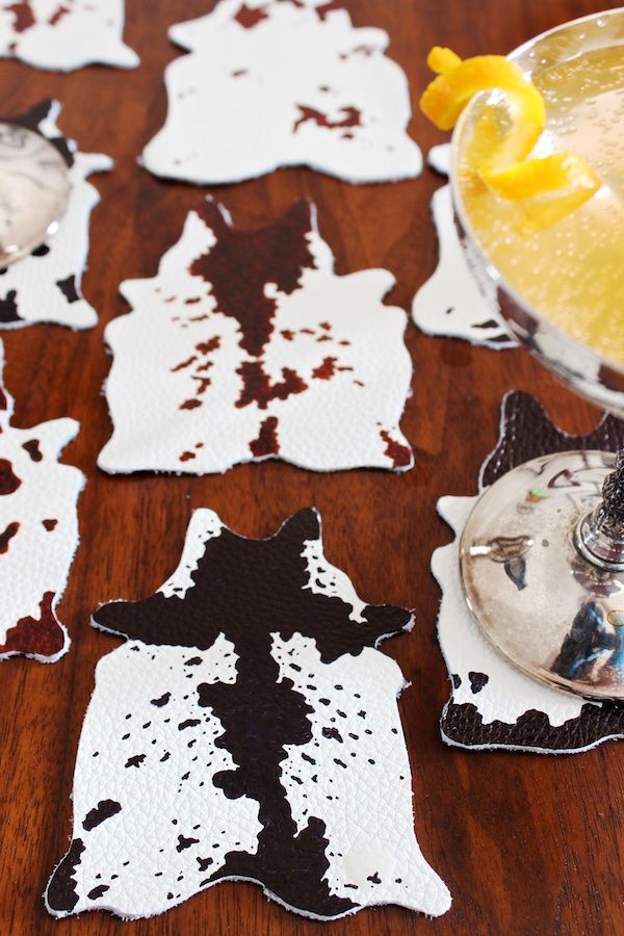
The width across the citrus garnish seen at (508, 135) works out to one inch.
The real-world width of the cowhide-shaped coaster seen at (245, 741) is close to four inches.
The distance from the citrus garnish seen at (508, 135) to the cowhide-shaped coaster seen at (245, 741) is seven inches.
